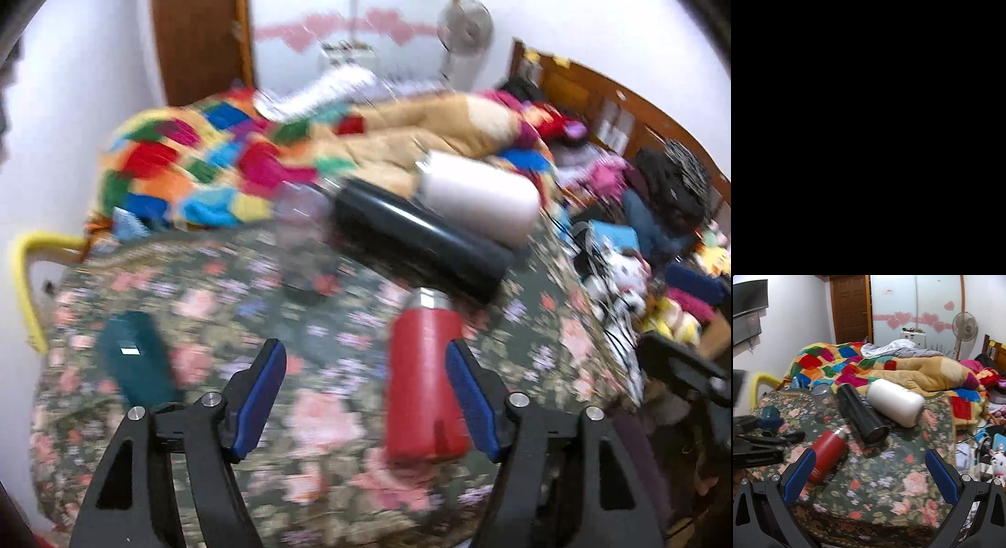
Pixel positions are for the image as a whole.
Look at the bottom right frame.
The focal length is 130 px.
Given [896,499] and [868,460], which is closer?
[896,499]

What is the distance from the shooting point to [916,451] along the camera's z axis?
26.9cm

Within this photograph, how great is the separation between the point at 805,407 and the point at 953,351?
2.04 meters

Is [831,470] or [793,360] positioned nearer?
[831,470]

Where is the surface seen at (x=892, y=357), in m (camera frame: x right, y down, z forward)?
(0.146, -0.349, 0.777)

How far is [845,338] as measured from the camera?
256.4 centimetres

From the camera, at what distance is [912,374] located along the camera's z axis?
619 mm

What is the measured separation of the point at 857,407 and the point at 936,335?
2109 mm

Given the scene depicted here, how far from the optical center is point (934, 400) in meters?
0.45

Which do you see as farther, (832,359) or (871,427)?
(832,359)

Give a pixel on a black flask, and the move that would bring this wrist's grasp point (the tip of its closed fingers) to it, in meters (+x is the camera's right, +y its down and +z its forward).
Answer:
(861, 415), offset (-0.017, -0.029, 0.149)

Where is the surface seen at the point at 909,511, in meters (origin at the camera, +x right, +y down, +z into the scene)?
(0.073, 0.181, 0.177)

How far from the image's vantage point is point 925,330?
1.63 metres

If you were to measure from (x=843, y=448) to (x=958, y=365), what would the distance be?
2.221 ft

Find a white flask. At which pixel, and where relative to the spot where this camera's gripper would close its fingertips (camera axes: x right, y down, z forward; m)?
(896,402), offset (0.058, -0.059, 0.155)

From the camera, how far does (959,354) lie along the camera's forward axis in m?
1.64

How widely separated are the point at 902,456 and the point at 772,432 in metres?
0.36

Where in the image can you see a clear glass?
[822,396]

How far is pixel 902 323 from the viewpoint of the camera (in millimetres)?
1666

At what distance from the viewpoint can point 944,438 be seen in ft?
1.12
